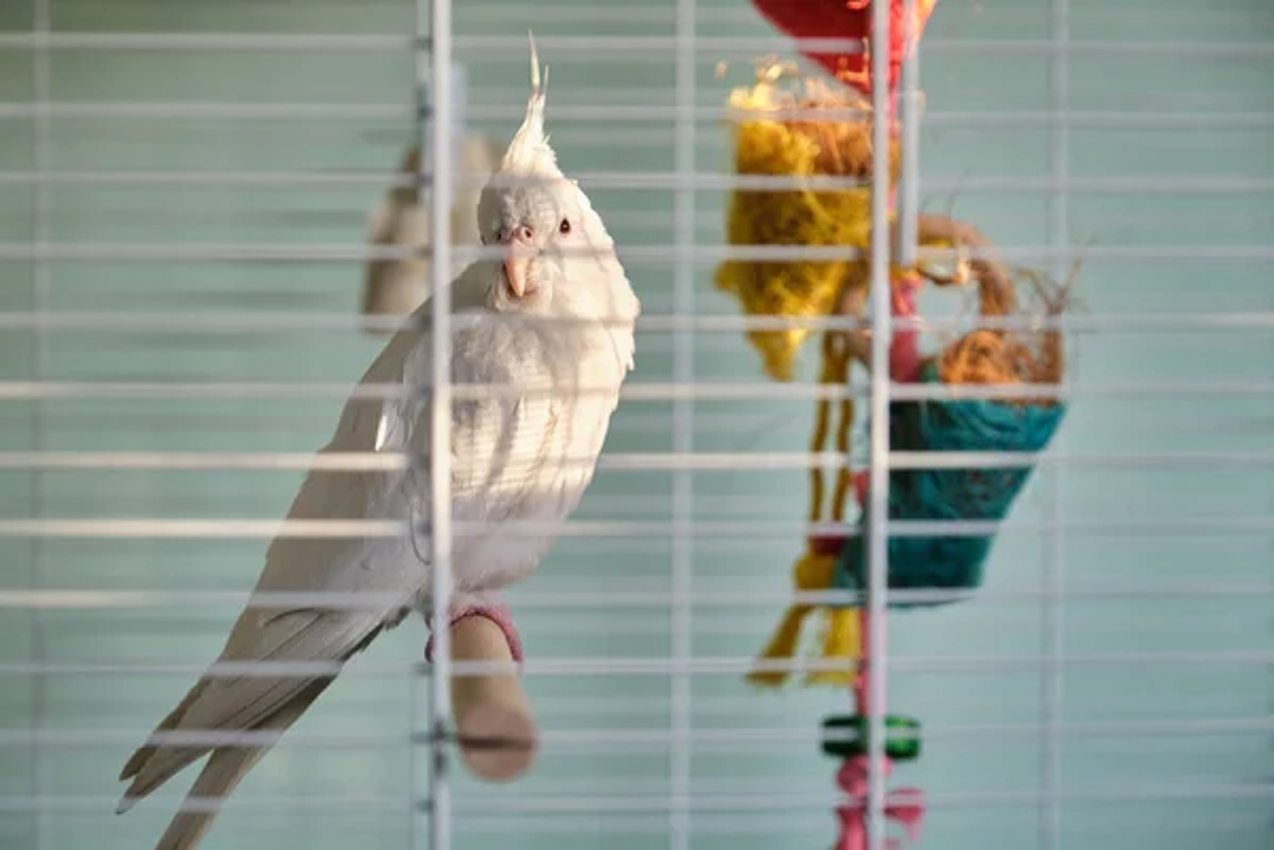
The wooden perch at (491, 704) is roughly 2.1cm across.
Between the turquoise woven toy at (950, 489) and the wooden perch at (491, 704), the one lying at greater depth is the turquoise woven toy.
